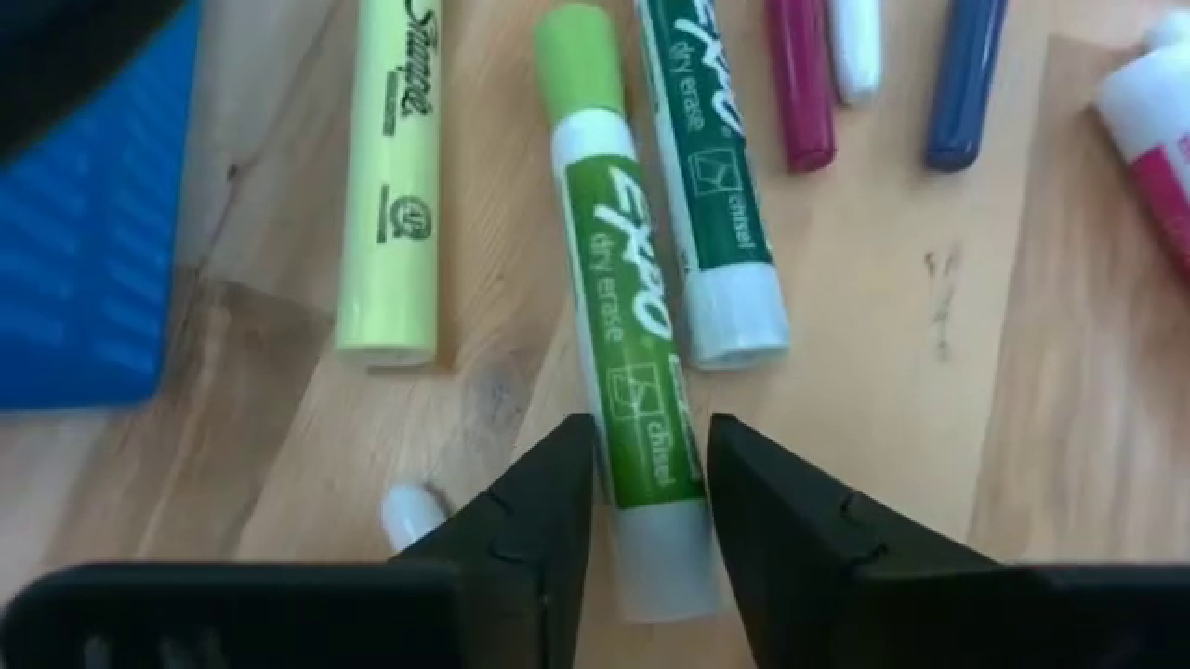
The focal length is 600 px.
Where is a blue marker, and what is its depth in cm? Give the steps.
Pixel: (960, 129)
Opposite edges: (939, 79), (990, 89)
Size in the image = √((990 − 939)² + (89 − 79)²) = 52 px
Real size ≈ 1.0 cm
Distance from the camera = focal length × real size / size in the image = 600 × 1.0 / 52 = 11.5 cm
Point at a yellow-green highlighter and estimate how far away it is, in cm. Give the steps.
Pixel: (385, 327)
Opposite edges: (347, 181), (437, 184)
Size in the image = √((437 − 347)² + (184 − 181)²) = 90 px
Real size ≈ 1.6 cm
Distance from the camera = focal length × real size / size in the image = 600 × 1.6 / 90 = 10.7 cm
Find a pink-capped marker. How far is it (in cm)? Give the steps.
Pixel: (804, 75)
Opposite edges: (778, 87), (830, 81)
Size in the image = √((830 − 778)² + (87 − 81)²) = 52 px
Real size ≈ 1.1 cm
Distance from the camera = focal length × real size / size in the image = 600 × 1.1 / 52 = 12.7 cm
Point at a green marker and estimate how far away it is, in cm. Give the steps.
Pixel: (625, 324)
Opposite edges: (578, 319), (667, 305)
Size in the image = √((667 − 578)² + (319 − 305)²) = 90 px
Real size ≈ 1.6 cm
Distance from the camera = focal length × real size / size in the image = 600 × 1.6 / 90 = 10.7 cm
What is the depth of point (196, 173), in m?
0.131
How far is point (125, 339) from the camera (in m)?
0.112
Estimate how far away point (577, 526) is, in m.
0.080
